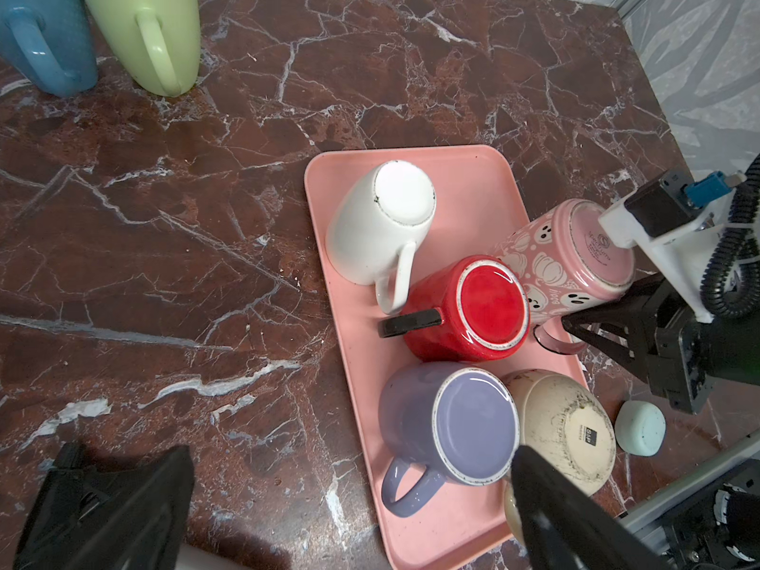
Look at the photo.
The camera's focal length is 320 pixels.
Does a tool sliding straight from the blue mug at column 39, row 32 to the pink mug at column 574, row 271 move toward the image's right edge? Answer: yes
If this photo were mirrored by mistake, on which side of the blue mug at column 39, row 32 would the handle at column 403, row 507 appear, right or left? Answer: left
Someone named the side of the pink mug at column 574, row 271 that the handle is on and got it right. Which side did they name, left or right? Answer: left
If you convert top-origin pixel y to y-up coordinates using y' = height - y, which has the larger y', the pink mug at column 574, row 271 or the blue mug at column 39, row 32? Answer: the blue mug
